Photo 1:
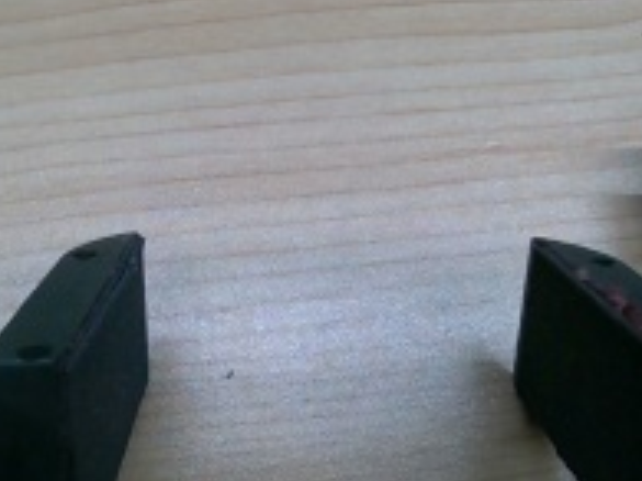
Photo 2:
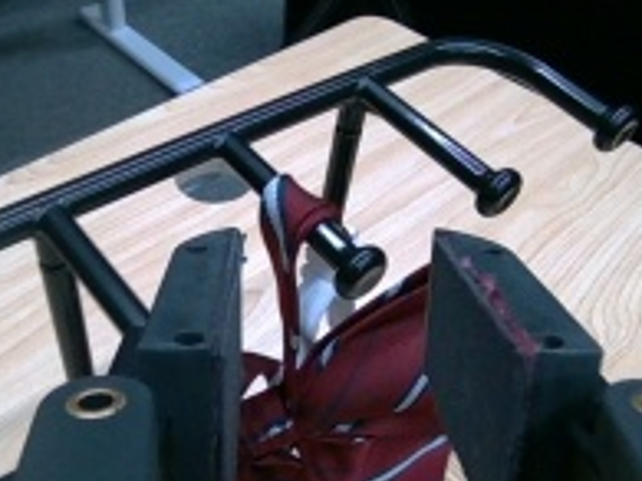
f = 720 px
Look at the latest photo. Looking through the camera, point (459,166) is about 6.7 inches away.
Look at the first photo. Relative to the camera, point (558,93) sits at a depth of 5.6 inches.
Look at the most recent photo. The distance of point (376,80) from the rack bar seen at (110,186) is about 3.1 inches.
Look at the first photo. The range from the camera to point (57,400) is 2.5 inches.
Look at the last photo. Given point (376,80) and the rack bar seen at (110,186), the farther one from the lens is point (376,80).
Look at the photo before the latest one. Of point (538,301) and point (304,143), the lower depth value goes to point (538,301).
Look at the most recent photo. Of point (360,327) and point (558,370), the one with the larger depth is point (360,327).
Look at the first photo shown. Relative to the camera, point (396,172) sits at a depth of 5.1 inches.
